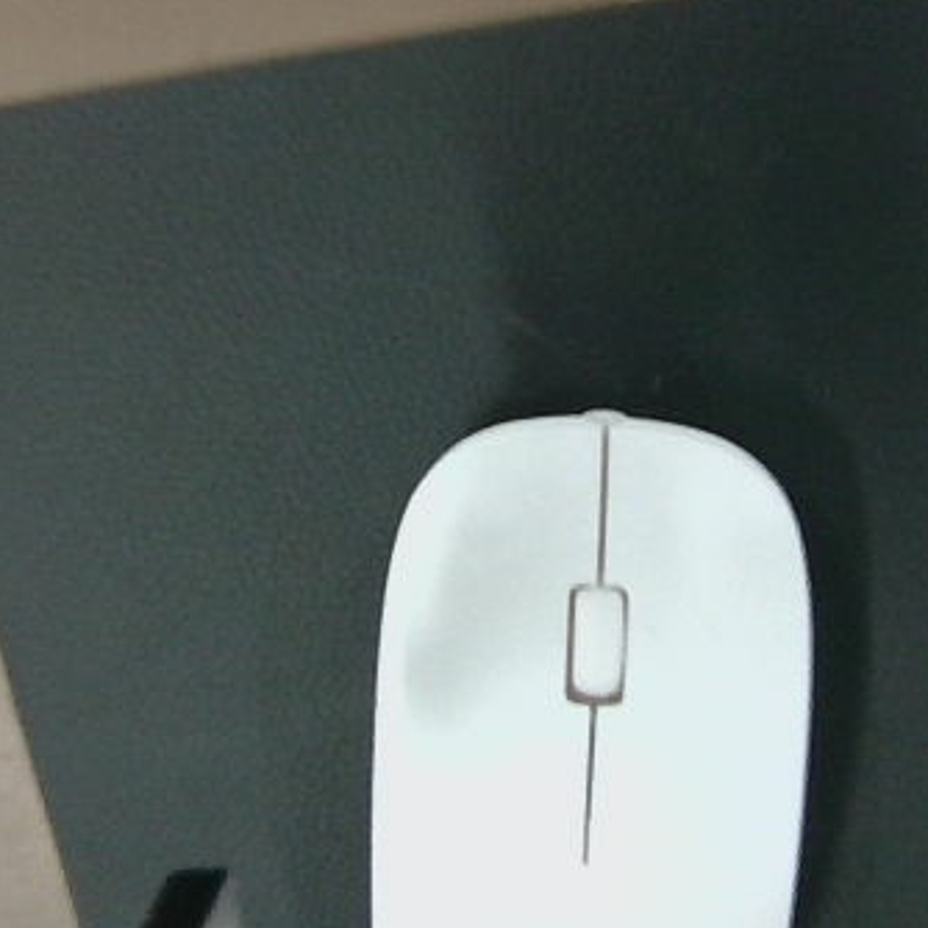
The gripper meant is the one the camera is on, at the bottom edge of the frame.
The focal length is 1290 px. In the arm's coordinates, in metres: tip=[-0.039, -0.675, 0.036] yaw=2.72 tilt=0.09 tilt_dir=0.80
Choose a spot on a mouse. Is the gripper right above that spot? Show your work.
Mouse: at (593, 676)
Where the gripper would land: (619, 840)
Gap right in the image: about -0.004 m
Gap up in the image: about 0.023 m
Image right, in the arm's axes = (cos(yaw), sin(yaw)) = (cos(2.72), sin(2.72)) = (-0.912, 0.409)
Image up, in the arm's axes = (-sin(yaw), cos(yaw)) = (-0.409, -0.912)
Move = gap right * image right + gap up * image up = -0.004 * (-0.912, 0.409) + 0.023 * (-0.409, -0.912) = (-0.006, -0.023) m
Target = tip + move = (-0.039, -0.675) + (-0.006, -0.023) = (-0.045, -0.698) m
Distance to move = sqrt((-0.006)^2 + (-0.023)^2) = 0.024 m
Lined up (within 0.02 m)? 0.024 >= 0.02, so no
